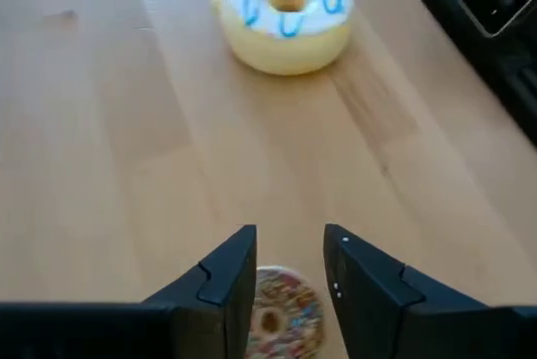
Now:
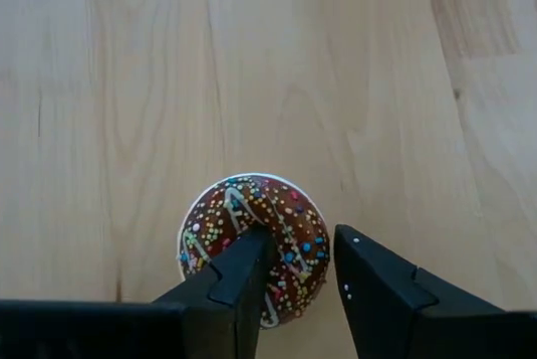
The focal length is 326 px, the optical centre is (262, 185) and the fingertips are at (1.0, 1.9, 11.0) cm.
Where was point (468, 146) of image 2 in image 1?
[404, 207]
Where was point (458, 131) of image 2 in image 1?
[393, 198]
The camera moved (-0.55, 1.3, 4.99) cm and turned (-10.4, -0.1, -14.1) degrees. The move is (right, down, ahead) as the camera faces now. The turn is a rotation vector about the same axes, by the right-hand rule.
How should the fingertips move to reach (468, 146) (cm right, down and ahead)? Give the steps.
Match in image 1: (404, 207)
Lens distortion: small
Without the rotation = (404, 207) rotated by (10.4, 0.1, 14.1) degrees = (402, 182)
Shift in x = 402 - 468 = -66 px
Pixels from centre = 402 - 262 = 140 px
Depth = (focal length * move right - pixels from centre * move ahead) / shift = (326 * (-0.55) - 140 * 4.99) / (-66) = (-179.3 - 698.6) / (-66) = -877.9 / (-66) = 13.3 cm
Right of the camera = (x - centre x) * depth / focal length = (468 - 262) * 13.3 / 326 = 8.4 cm
Down from the camera = (y - centre y) * depth / focal length = (146 - 185) * 13.3 / 326 = -1.6 cm
From the fingertips = (right, down, depth) - fingertips = (8.4, -1.6, 13.3) - (1.0, 1.9, 11.0) = (7.4, -3.5, 2.3) cm
Between the fingers? no
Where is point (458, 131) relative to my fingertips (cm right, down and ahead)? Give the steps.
Match in image 1: (393, 198)
Lens distortion: small
Without the rotation = (393, 198) rotated by (10.4, 0.1, 14.1) degrees = (394, 171)
Shift in x = 394 - 458 = -64 px
Pixels from centre = 394 - 262 = 132 px
Depth = (focal length * move right - pixels from centre * move ahead) / shift = (326 * (-0.55) - 132 * 4.99) / (-64) = (-179.3 - 658.68) / (-64) = -837.98 / (-64) = 13.1 cm
Right of the camera = (x - centre x) * depth / focal length = (458 - 262) * 13.1 / 326 = 7.9 cm
Down from the camera = (y - centre y) * depth / focal length = (131 - 185) * 13.1 / 326 = -2.2 cm
From the fingertips = (right, down, depth) - fingertips = (7.9, -2.2, 13.1) - (1.0, 1.9, 11.0) = (6.9, -4.1, 2.1) cm
Between the fingers? no
